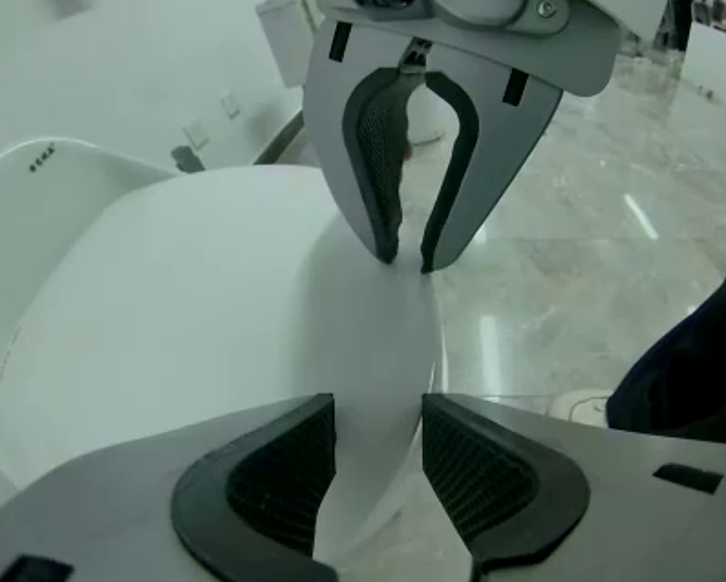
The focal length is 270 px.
[request] Okay, point (414, 178) versus point (509, 240): which one's closer to the camera?
[reply] point (509, 240)
[request] Tell me the distance between the camera and point (169, 110). Round it.
[reply] approx. 67 cm
[request] Compared with point (322, 72), is point (481, 350) farther from the camera? Write 1 for yes and 0 for no.
[reply] 1
[request] Which lies at a shorter distance from the camera: point (571, 414) or point (465, 205)?
[reply] point (465, 205)
